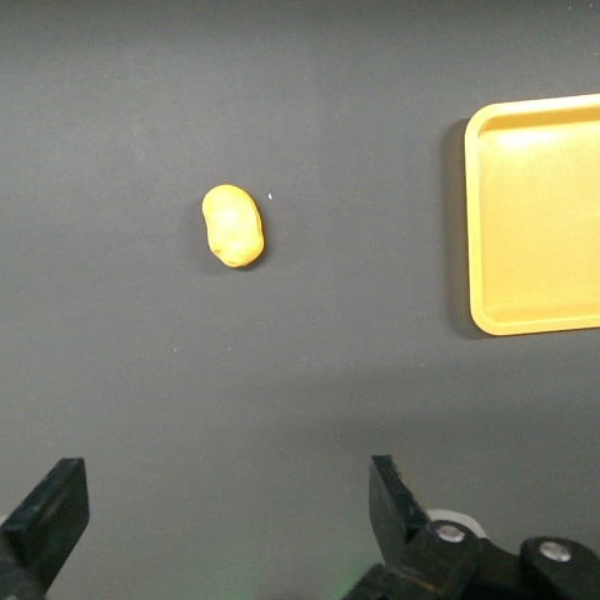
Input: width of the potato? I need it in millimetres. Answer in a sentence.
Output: That'd be about 59mm.
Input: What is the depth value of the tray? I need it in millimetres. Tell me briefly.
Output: Roughly 566mm.
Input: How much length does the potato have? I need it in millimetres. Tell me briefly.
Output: Around 94mm long.
